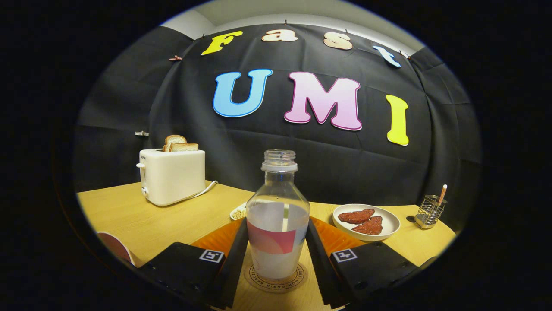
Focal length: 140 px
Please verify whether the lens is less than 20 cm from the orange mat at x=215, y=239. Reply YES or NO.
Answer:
YES.
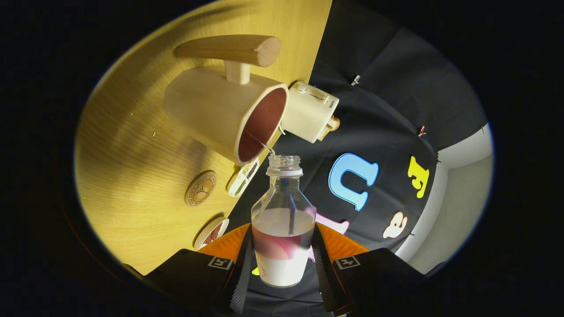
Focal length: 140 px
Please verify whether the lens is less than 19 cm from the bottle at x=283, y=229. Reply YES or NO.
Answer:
YES.
